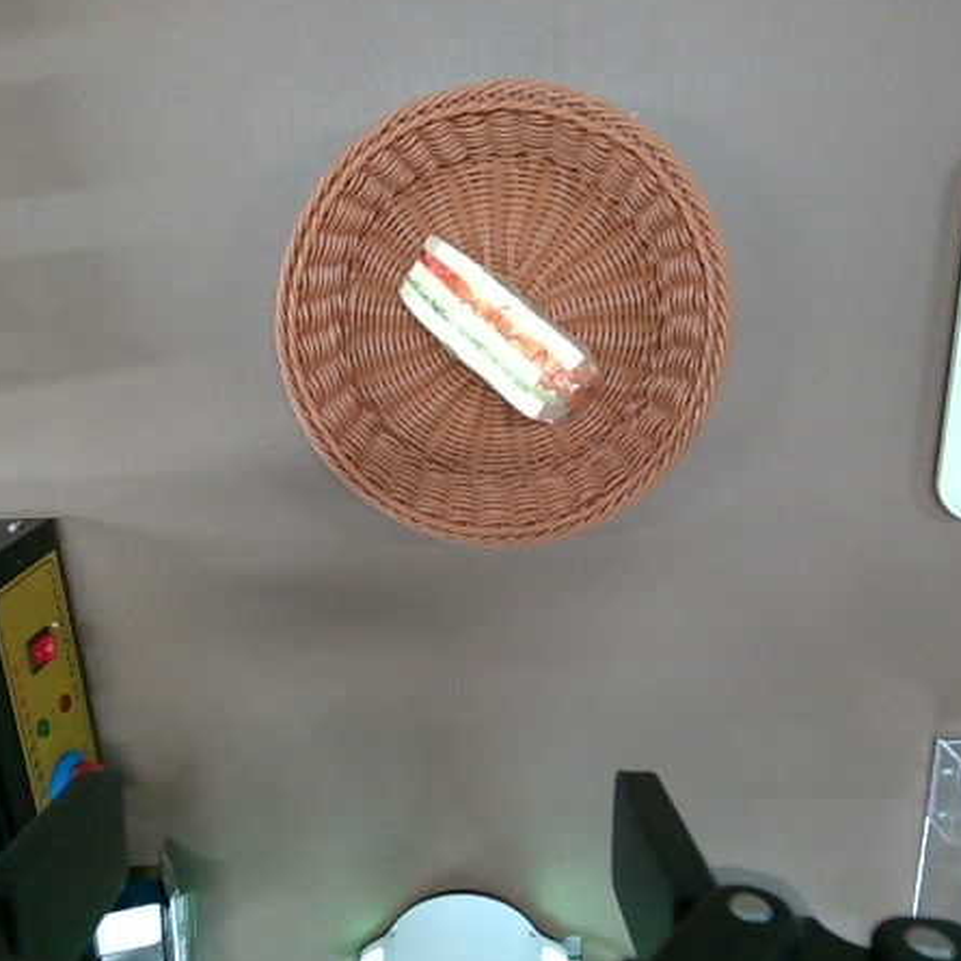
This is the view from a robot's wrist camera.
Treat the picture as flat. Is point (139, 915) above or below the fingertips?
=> below
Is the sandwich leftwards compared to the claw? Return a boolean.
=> false
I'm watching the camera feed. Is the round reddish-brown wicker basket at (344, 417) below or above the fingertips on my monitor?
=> above
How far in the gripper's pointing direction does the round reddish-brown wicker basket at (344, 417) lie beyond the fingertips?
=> roughly 436 millimetres
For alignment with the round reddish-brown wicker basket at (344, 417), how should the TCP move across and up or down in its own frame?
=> left by 50 millimetres / up by 50 millimetres
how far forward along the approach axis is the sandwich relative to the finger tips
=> roughly 358 millimetres
